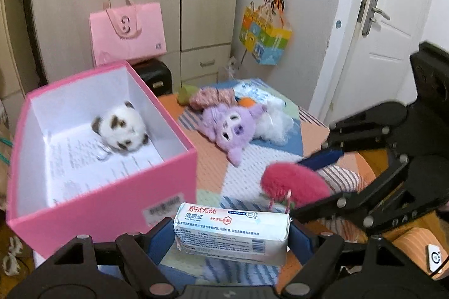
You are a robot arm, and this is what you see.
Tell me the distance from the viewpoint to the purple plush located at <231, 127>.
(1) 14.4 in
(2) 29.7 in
1
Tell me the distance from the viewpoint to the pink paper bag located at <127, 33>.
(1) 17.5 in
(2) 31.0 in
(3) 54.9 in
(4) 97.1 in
2
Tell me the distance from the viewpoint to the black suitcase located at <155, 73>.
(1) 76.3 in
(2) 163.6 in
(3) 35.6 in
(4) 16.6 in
3
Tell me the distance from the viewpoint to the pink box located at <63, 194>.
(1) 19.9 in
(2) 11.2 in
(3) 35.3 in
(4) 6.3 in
2
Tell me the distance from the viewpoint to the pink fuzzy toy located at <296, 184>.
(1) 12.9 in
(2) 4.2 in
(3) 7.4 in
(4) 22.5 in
3
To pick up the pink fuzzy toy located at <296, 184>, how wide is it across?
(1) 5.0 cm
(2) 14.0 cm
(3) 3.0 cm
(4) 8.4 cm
1
